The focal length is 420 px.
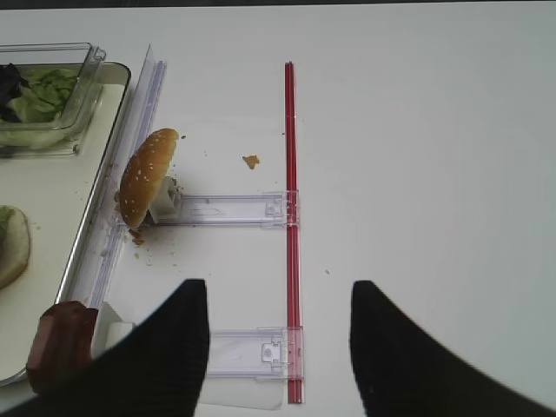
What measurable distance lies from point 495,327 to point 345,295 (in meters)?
0.12

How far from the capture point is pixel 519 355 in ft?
1.07

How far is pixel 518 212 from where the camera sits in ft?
1.32

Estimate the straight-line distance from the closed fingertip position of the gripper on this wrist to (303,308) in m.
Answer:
0.23

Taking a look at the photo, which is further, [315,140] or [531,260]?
[315,140]

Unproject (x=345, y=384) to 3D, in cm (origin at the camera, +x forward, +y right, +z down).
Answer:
(7.0, 1.1, 3.1)

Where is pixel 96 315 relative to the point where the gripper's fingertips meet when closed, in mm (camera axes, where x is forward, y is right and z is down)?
(177, -127, 50)

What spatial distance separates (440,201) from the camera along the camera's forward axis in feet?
1.35

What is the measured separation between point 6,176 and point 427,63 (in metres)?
0.50

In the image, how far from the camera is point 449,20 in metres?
0.59

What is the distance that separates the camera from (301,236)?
1.282 feet

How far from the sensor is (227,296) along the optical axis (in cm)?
35.5

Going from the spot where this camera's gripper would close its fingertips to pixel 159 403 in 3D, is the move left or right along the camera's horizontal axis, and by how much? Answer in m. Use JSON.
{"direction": "left", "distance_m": 0.018}

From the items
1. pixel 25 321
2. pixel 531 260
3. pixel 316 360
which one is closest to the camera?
pixel 316 360

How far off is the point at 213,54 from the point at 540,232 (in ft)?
1.40

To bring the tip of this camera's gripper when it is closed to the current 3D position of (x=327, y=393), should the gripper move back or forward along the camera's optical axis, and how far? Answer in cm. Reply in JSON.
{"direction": "back", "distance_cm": 5.1}

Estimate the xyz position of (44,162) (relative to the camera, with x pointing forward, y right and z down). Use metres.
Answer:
(0.448, -0.247, -0.035)

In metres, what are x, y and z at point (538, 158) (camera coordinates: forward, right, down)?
(0.441, 0.266, -0.038)

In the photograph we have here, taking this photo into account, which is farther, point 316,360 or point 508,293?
point 508,293

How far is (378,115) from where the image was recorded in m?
0.48

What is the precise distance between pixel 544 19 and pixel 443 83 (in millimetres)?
216

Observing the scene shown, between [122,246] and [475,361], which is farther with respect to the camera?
[122,246]

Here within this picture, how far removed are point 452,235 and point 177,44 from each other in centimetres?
42.2

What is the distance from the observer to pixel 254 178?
1.421ft

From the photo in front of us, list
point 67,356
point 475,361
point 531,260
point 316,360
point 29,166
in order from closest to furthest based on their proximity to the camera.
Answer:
point 316,360 → point 67,356 → point 475,361 → point 531,260 → point 29,166

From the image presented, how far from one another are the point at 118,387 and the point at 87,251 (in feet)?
1.16

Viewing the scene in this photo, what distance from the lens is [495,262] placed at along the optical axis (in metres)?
0.37
